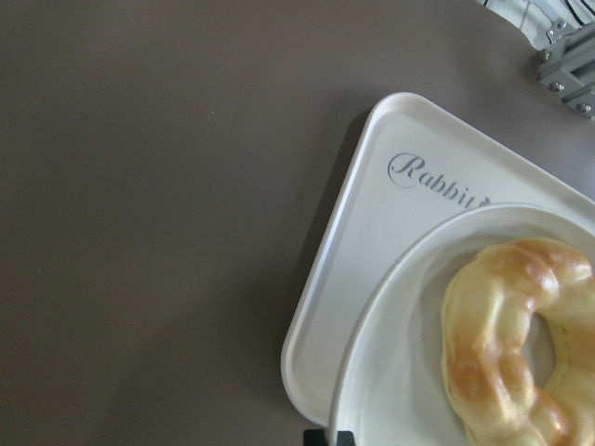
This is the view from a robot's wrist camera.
<question>Quick one: point [202, 360] nearer the lens than point [557, 400]? (yes/no)</question>
<answer>No.</answer>
<question>Depth of point [515, 345] from the viewer?</question>
<answer>7.1 inches.</answer>
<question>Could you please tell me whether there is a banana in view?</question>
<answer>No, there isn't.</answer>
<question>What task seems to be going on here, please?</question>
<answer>Handling a bowl over a tray</answer>
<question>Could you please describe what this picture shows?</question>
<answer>A ring-shaped, golden-brown bread sits in a pale bowl that overlaps a white tray with lettering on it, all on a dark brown surface.</answer>
<question>The donut at [511, 334] — depth?</question>
<answer>7.2 inches.</answer>
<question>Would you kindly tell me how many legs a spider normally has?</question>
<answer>A spider normally has eight legs.</answer>
